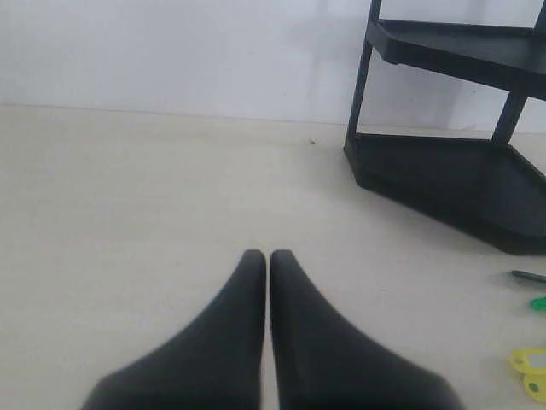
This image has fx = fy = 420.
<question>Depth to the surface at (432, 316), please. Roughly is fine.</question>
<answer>36 centimetres</answer>
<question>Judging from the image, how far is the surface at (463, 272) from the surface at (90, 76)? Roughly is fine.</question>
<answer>58 centimetres</answer>
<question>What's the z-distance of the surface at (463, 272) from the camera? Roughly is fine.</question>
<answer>41 centimetres</answer>
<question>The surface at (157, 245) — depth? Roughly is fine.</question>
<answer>41 centimetres</answer>
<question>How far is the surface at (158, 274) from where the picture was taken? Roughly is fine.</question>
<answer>38 centimetres</answer>
